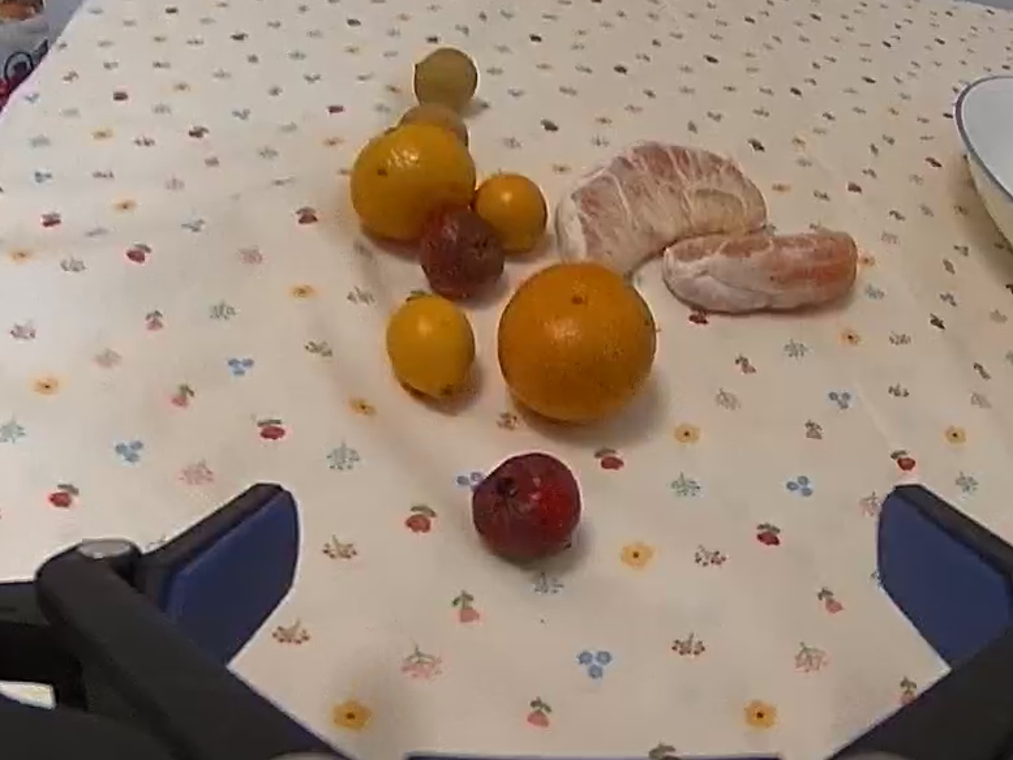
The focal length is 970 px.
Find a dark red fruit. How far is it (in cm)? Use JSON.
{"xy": [527, 503], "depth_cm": 21.4}
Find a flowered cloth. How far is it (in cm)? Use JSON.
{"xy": [144, 309], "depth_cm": 26.2}
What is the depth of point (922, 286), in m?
0.350
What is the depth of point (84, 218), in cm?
29.0
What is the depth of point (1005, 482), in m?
0.273
